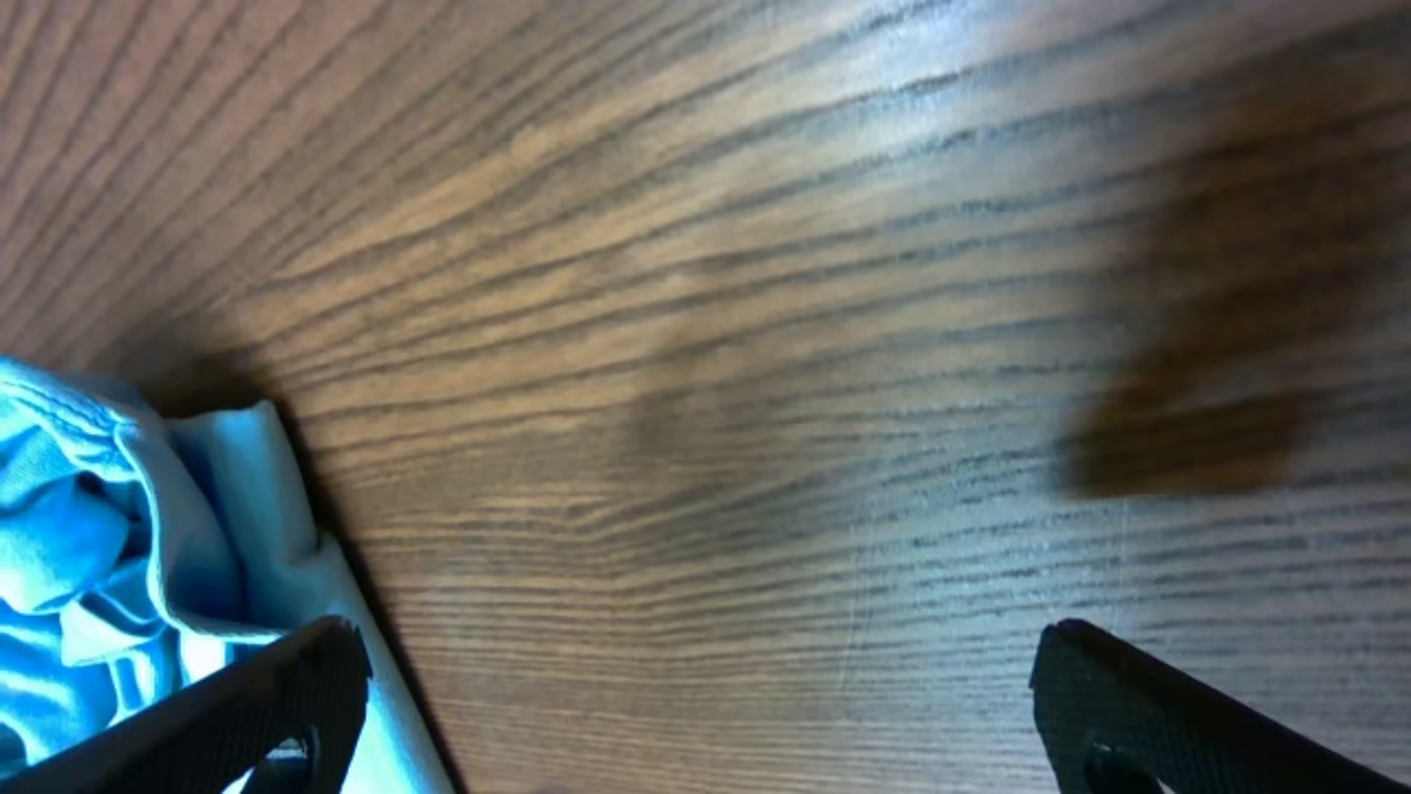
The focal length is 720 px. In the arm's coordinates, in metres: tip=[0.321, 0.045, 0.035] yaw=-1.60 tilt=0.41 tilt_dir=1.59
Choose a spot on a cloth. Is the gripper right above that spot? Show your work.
Cloth: at (168, 559)
Spot straight below the gripper: (797, 486)
Error right in the image ~ -0.144 m
Error up in the image ~ -0.037 m
Image right, in the arm's axes = (cos(yaw), sin(yaw)) = (cos(-1.60), sin(-1.60)) = (-0.029, -1.000)
Image up, in the arm's axes = (-sin(yaw), cos(yaw)) = (1.000, -0.029)
Move = error right * image right + error up * image up = -0.144 * (-0.029, -1.000) + (-0.037) * (1.000, -0.029) = (-0.033, 0.145) m
New position = tip + move = (0.321, 0.045) + (-0.033, 0.145) = (0.288, 0.190) m
Length of the move = sqrt((-0.033)**2 + 0.145**2) = 0.149 m
Lined up (within 0.02 m)? 0.149 >= 0.02, so no
